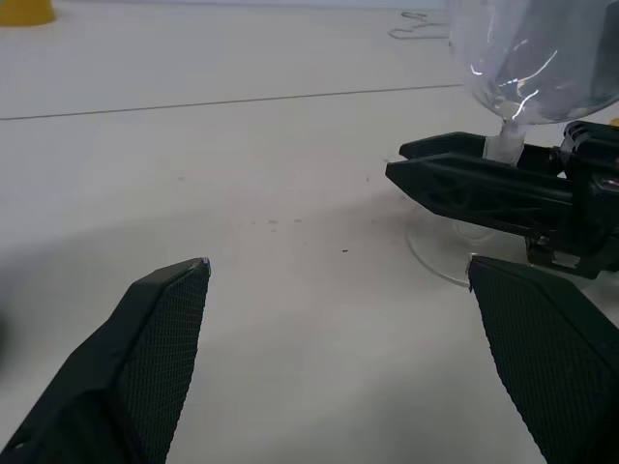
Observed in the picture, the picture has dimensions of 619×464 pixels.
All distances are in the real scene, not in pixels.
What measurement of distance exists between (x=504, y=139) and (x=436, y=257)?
6.5 centimetres

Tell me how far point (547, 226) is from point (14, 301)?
0.738ft

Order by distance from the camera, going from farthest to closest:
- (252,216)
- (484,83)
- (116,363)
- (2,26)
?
(2,26) > (252,216) > (484,83) > (116,363)

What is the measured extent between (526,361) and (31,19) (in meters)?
0.567

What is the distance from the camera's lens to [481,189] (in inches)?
6.47

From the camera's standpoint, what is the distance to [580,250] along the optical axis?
16.4 centimetres

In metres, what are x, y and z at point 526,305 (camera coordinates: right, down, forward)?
(0.045, 0.015, 0.077)

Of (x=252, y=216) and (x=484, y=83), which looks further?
(x=252, y=216)

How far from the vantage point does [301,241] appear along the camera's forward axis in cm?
20.1

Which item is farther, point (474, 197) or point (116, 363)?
point (474, 197)

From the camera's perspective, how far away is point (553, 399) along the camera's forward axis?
0.069 metres

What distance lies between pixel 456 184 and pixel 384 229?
5.3 centimetres

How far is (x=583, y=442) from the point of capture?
0.062 metres

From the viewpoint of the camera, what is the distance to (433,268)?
19.2 centimetres

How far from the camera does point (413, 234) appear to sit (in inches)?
8.33

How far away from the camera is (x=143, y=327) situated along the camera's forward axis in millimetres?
65

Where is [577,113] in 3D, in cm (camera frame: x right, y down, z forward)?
(10.4, -4.7, 14.5)

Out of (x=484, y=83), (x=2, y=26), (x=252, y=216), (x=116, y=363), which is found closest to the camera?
(x=116, y=363)

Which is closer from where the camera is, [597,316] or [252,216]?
[597,316]

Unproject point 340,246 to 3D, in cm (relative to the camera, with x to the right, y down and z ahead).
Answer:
(1.6, 0.7, 20.0)

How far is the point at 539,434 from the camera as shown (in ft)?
0.238

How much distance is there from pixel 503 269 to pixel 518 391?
0.027 meters

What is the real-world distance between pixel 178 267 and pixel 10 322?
4.14 inches
